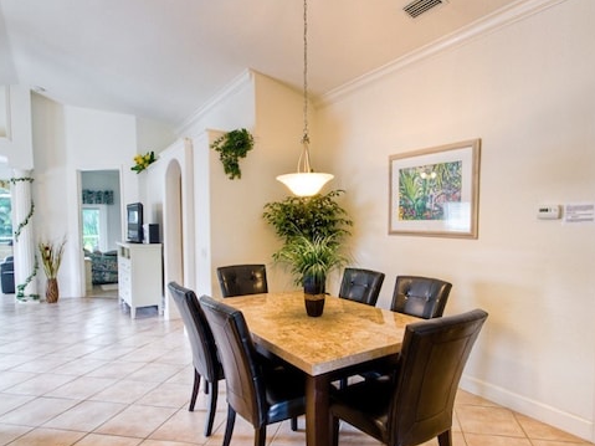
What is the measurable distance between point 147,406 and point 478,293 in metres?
2.71

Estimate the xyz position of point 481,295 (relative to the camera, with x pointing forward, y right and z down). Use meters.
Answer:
(2.78, 1.45, 0.57)

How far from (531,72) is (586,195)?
940 mm

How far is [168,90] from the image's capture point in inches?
214

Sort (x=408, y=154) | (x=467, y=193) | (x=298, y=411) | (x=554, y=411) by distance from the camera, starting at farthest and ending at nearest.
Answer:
1. (x=408, y=154)
2. (x=467, y=193)
3. (x=554, y=411)
4. (x=298, y=411)

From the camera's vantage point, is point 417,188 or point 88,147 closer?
point 417,188

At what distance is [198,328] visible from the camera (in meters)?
2.35

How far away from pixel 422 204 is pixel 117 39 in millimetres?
3730

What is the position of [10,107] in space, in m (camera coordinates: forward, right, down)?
(6.62, -4.75, -1.91)

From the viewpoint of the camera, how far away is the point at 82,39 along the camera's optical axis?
4.50m

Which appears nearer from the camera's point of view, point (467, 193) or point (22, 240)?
point (467, 193)

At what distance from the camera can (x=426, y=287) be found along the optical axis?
2.53 meters

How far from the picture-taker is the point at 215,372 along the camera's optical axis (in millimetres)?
2389

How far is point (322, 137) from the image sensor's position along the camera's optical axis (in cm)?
464

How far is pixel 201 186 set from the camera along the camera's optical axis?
4.40m

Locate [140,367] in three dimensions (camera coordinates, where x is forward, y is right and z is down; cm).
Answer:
(365, -151, 141)

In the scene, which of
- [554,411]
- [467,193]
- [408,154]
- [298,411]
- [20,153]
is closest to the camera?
[298,411]

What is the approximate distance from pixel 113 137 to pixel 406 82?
576cm

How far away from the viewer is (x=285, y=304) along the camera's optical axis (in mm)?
2772

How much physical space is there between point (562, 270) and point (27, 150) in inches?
309

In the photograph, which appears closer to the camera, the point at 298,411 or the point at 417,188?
the point at 298,411

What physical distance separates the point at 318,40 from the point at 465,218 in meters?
2.09

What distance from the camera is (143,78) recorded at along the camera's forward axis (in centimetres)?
523
